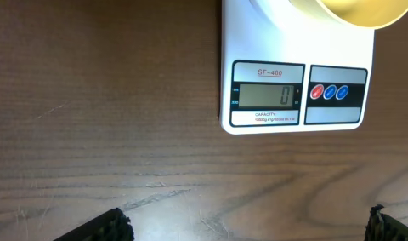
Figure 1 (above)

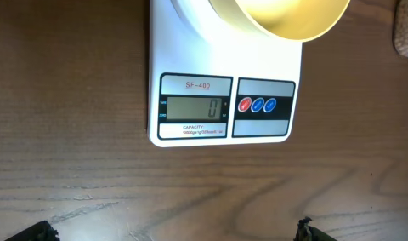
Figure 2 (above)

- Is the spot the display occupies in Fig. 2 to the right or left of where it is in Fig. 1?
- left
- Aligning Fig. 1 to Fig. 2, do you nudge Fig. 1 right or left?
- left
